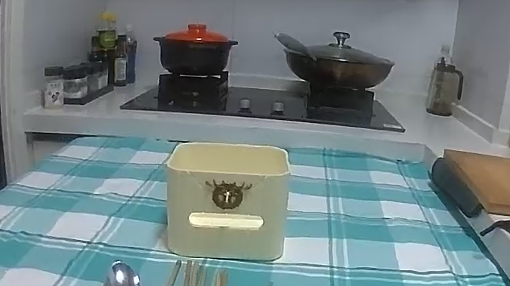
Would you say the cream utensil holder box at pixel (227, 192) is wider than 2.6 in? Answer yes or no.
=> yes
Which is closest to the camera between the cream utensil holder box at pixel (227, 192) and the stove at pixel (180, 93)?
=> the cream utensil holder box
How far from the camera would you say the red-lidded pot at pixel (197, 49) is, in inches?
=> 48.1 in
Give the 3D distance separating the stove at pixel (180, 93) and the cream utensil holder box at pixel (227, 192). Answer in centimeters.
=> 80.9 cm
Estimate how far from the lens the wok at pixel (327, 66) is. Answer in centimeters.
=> 120.8 cm
